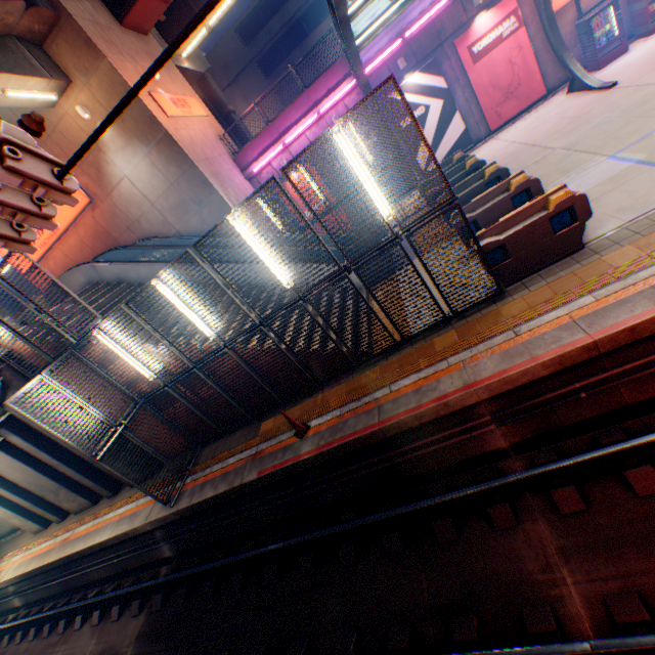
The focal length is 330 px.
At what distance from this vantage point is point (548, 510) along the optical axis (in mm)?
5027

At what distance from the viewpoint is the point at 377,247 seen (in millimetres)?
6926

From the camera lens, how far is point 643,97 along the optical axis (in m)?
9.99

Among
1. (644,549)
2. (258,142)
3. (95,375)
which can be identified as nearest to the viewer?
(644,549)

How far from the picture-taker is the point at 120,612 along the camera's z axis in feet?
30.5

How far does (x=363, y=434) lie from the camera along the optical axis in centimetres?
688

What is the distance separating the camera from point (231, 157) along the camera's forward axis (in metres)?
18.2

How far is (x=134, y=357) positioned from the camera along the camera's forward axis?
9102 millimetres

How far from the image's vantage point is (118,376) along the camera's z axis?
32.6 ft

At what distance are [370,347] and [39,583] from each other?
53.1ft

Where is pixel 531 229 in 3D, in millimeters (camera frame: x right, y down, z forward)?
(4206, -2013, 6746)

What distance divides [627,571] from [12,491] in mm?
18978

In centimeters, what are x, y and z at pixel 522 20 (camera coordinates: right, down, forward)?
(840, -1321, 1411)

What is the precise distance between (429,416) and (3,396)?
12401 millimetres

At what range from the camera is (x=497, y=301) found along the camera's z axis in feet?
24.0

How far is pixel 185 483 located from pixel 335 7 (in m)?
12.7

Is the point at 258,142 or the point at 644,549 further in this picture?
the point at 258,142

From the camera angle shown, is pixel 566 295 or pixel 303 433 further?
pixel 303 433

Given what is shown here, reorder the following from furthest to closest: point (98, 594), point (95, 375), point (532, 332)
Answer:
point (98, 594)
point (95, 375)
point (532, 332)

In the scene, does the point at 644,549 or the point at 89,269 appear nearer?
the point at 644,549

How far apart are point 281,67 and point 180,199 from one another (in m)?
26.0

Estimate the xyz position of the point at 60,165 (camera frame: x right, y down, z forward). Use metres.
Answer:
(-1.84, -1.12, 2.26)

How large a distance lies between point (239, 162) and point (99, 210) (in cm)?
743
